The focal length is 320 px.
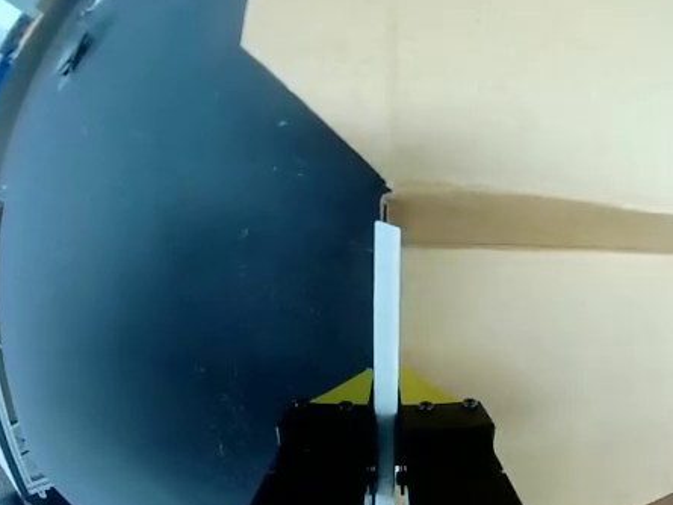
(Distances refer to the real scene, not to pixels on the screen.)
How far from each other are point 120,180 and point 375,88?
0.162 meters

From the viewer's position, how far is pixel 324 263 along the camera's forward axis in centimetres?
12.2

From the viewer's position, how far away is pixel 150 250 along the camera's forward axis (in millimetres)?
149

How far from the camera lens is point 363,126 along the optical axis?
0.396 feet

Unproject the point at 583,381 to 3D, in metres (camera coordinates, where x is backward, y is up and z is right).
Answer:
(-0.096, -0.055, 0.101)

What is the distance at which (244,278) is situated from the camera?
0.130 m

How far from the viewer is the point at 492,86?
0.108 metres

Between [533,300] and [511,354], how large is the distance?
0.023 m

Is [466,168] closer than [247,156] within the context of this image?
Yes

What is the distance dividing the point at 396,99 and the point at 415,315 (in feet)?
0.280

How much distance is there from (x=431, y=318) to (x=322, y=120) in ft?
0.304

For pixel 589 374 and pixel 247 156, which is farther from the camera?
pixel 247 156

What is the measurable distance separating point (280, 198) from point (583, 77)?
15.3cm

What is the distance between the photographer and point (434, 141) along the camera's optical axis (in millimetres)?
112

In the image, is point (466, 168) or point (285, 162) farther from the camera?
point (285, 162)

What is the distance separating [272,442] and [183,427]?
0.176 feet

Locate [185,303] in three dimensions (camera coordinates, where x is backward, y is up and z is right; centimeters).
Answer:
(-13.8, -2.3, -7.2)

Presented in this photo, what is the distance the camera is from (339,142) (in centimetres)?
12.7

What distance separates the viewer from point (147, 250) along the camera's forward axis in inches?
5.87

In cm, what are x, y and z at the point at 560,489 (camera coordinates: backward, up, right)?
(-9.1, -11.5, 10.1)

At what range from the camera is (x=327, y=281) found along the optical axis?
4.75 inches
